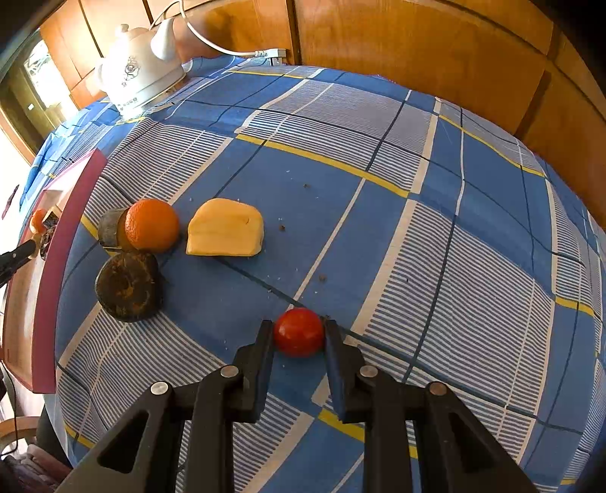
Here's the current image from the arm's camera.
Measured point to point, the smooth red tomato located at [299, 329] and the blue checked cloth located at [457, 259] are 4.6 inches apart.
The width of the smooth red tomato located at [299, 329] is 1.0 inches.
